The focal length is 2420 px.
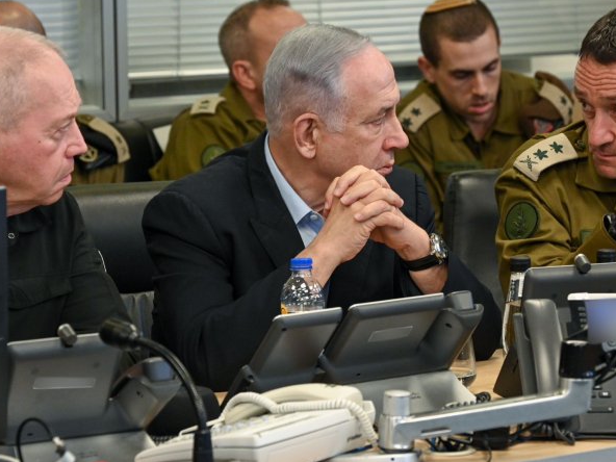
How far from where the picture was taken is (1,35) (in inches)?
174

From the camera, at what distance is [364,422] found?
3.60 meters

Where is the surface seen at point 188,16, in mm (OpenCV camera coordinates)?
(-460, -830, 9351)

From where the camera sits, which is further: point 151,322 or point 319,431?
point 151,322

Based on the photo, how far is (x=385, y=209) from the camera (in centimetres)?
462

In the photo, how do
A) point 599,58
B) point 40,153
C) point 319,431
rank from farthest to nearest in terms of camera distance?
1. point 599,58
2. point 40,153
3. point 319,431

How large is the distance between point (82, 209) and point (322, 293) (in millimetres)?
759

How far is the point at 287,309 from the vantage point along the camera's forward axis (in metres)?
4.47

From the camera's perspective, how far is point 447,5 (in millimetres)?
8627

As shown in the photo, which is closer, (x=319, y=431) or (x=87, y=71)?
(x=319, y=431)

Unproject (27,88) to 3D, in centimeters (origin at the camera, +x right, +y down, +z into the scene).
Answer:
(-50, -26, 435)

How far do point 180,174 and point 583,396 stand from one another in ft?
15.4

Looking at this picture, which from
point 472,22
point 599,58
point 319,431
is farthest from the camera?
point 472,22

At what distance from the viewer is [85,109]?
29.8 ft

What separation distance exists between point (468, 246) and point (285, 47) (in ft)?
3.42

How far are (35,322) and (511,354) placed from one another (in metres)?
0.96

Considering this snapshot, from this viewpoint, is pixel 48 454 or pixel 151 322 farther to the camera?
pixel 151 322

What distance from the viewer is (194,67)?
31.1ft

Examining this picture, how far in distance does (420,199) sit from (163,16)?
4215mm

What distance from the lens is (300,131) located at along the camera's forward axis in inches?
195

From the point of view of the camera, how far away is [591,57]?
5301 millimetres

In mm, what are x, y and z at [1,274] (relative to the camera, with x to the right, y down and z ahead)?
(-404, 57, 3195)

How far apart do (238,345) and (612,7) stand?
6216 millimetres
